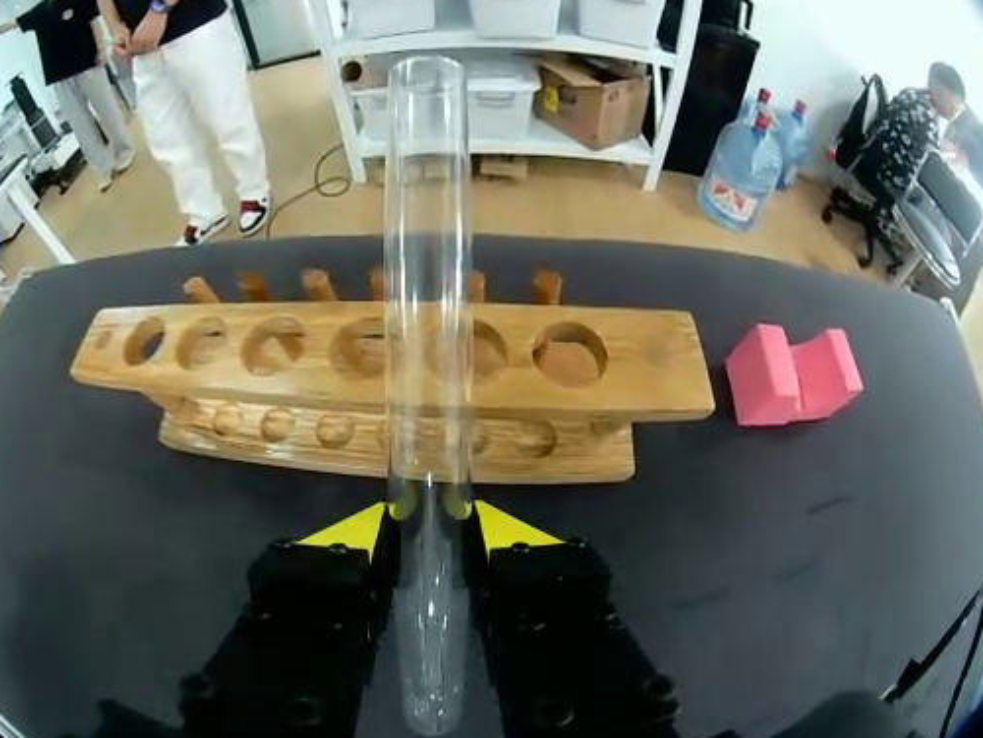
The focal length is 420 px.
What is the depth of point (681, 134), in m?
1.288
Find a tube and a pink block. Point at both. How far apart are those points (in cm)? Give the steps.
Tube: pixel (431, 164), depth ≈ 9.4 cm
Pink block: pixel (763, 369), depth ≈ 16.3 cm
Difference across the image ≈ 17.2 cm
Depth difference = 16.3 - 9.4 = 6.9 cm
Total distance = √(difference across the image² + depth difference²) = √(17.2² + 6.9²) = 18.5 cm
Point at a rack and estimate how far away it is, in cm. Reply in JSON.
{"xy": [453, 36], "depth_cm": 96.7}
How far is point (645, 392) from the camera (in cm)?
10.6
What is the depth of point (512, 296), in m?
0.230
